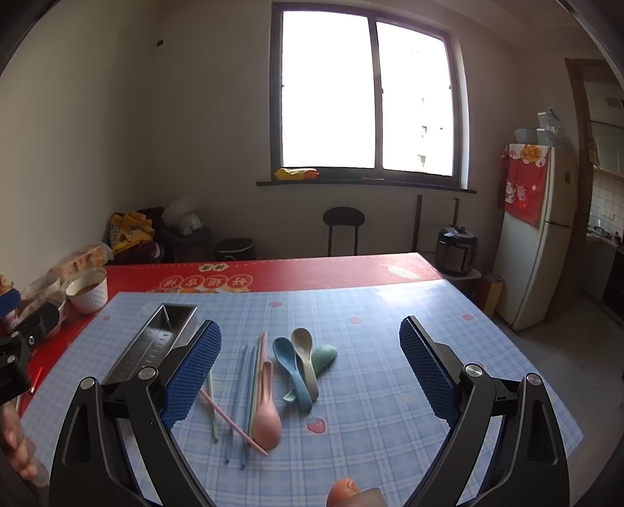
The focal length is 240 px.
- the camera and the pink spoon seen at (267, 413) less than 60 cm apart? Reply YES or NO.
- YES
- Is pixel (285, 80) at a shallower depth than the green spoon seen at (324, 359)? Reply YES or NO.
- NO
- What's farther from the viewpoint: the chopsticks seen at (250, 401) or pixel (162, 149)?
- Pixel (162, 149) is further away.
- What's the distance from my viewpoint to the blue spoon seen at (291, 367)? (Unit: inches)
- It's roughly 13.9 in from the lens.
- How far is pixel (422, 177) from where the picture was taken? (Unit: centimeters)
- I'd say 151.0 cm.
